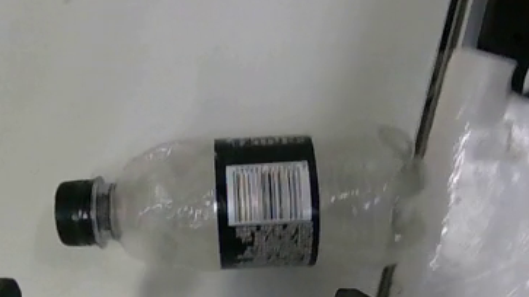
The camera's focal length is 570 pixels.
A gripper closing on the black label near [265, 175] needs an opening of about 4.1 centimetres.
